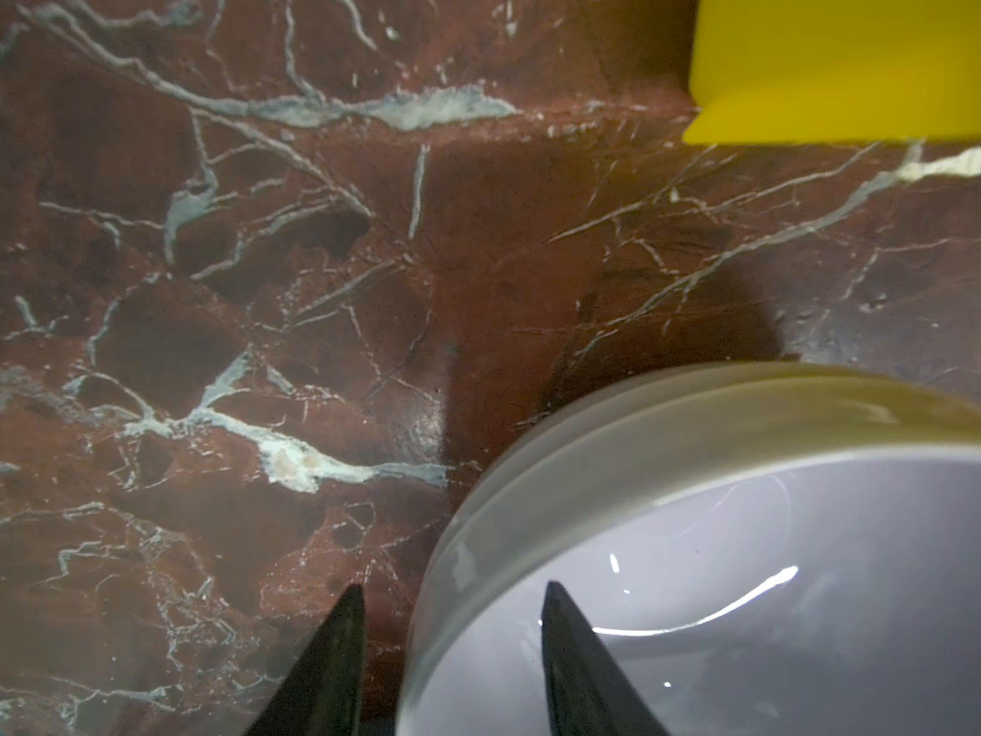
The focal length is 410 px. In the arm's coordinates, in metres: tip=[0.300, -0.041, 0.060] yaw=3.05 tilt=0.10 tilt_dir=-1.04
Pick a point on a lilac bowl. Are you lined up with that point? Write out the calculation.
Lilac bowl: pixel (757, 573)
Where the gripper would land: (457, 465)
Offset right in the image ≈ 0.097 m
Offset up in the image ≈ -0.025 m
Image right, in the arm's axes = (cos(yaw), sin(yaw)) = (cos(3.05), sin(3.05)) = (-0.996, 0.091)
Image up, in the arm's axes = (-sin(yaw), cos(yaw)) = (-0.091, -0.996)
Move = offset right * image right + offset up * image up = 0.097 * (-0.996, 0.091) + (-0.025) * (-0.091, -0.996) = (-0.094, 0.034) m
New position = tip + move = (0.300, -0.041) + (-0.094, 0.034) = (0.206, -0.007) m
Length of the move = sqrt((-0.094)^2 + 0.034^2) = 0.100 m
Lined up (within 0.02 m)? 0.100 >= 0.02, so no
